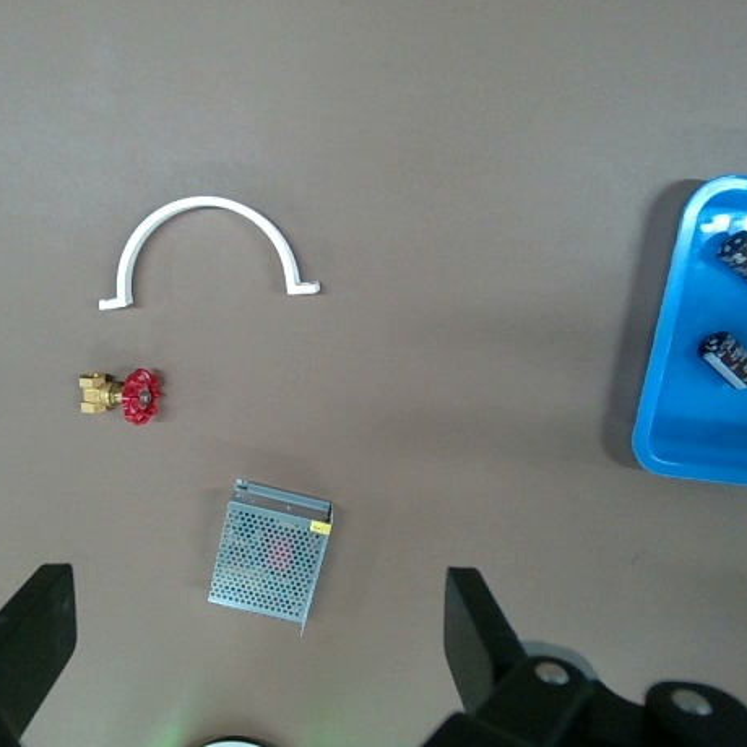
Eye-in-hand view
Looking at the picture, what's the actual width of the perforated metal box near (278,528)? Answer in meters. It measures about 0.097 m.
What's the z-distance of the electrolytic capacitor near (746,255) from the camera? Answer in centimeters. Depth: 52.7 cm.
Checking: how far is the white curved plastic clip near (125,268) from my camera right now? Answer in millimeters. Estimated at 565 mm.
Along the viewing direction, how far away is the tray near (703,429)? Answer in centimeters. About 58.1 cm from the camera.
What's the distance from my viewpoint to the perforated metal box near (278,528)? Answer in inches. About 23.3 in from the camera.
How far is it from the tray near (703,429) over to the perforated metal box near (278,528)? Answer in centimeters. 40.7 cm or so.
